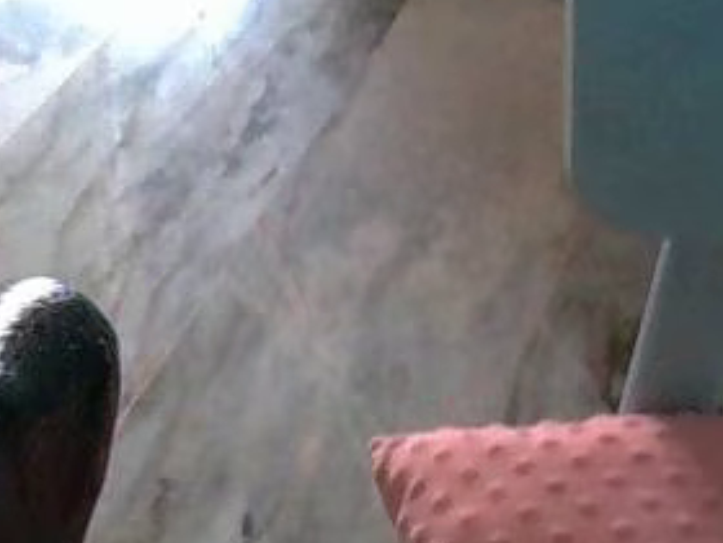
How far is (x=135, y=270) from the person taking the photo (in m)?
1.043

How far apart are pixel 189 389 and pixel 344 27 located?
536mm

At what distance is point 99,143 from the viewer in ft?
3.794

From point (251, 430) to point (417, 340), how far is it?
17.6 cm

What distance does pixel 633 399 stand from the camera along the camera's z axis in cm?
54.1

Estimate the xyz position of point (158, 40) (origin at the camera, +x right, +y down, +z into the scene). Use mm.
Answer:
(-241, -276, 1272)

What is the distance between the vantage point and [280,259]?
41.41 inches

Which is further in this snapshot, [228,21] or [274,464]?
[228,21]

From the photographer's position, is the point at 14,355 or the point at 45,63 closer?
the point at 14,355

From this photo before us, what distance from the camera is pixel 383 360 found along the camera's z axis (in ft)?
3.193

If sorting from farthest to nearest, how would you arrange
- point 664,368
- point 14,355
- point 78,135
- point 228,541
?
point 78,135, point 228,541, point 664,368, point 14,355

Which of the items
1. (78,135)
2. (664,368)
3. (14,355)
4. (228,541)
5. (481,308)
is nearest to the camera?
(14,355)

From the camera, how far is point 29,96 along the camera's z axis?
1.207m

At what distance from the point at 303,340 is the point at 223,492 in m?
0.167

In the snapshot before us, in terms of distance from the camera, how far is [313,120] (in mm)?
1179

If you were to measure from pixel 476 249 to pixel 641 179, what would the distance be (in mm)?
614

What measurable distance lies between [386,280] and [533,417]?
0.662 feet

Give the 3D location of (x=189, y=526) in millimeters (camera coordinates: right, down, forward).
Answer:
(-140, 209, 872)

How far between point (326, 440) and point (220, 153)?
1.228ft

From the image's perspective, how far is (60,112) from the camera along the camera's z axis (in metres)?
1.190

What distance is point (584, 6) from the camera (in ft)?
1.309

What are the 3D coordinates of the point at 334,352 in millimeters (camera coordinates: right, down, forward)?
(-24, 75, 980)
